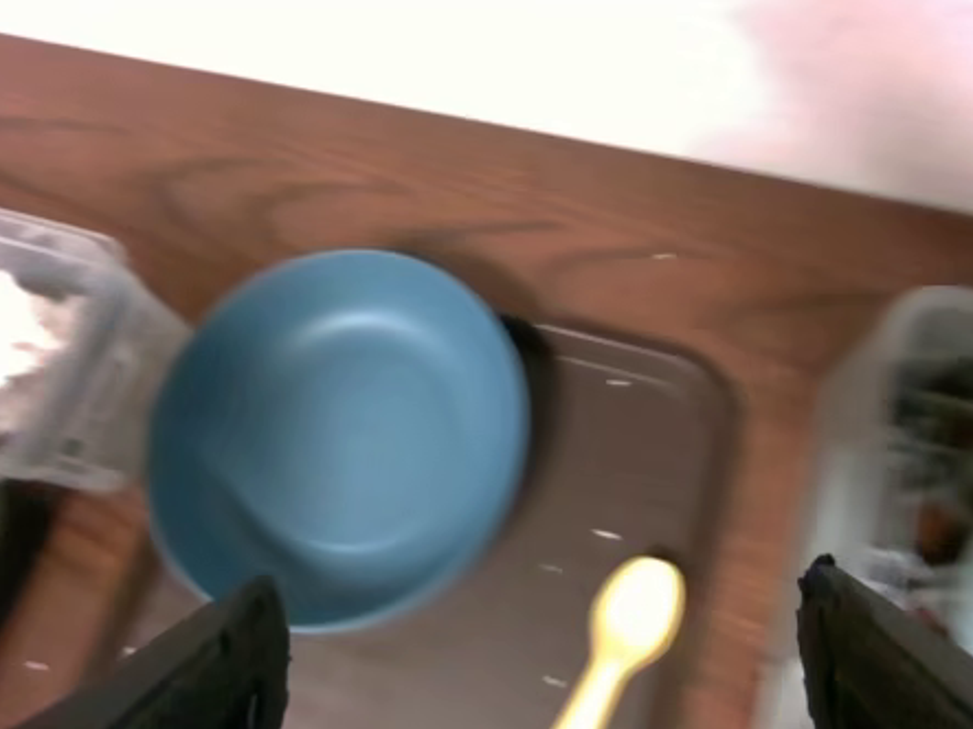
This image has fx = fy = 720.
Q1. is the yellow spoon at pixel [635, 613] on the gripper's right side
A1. yes

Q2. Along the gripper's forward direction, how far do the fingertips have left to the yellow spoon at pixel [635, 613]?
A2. Close to 7.8 inches.

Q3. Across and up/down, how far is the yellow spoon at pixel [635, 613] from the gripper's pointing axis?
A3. Move 2.0 inches to the right and 7.3 inches down.

